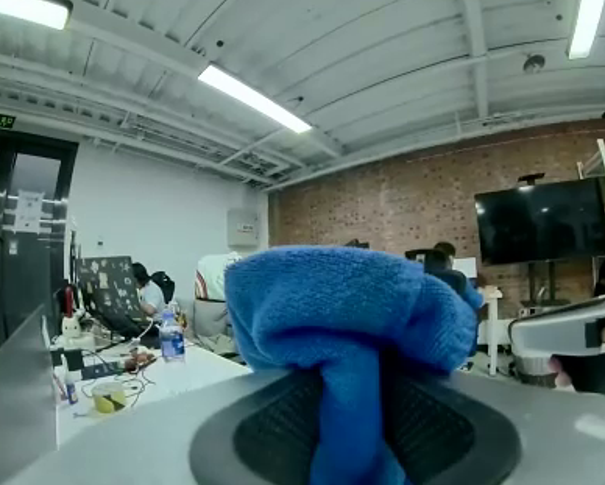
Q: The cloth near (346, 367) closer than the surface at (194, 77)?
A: yes
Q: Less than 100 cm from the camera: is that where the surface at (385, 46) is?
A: no
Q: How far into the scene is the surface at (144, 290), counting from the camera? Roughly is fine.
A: Roughly 219 cm from the viewpoint.
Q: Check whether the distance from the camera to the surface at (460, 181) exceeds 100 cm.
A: yes
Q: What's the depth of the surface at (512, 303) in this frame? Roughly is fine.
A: It's 183 cm away.
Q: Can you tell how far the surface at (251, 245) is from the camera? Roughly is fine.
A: 396 cm from the camera.
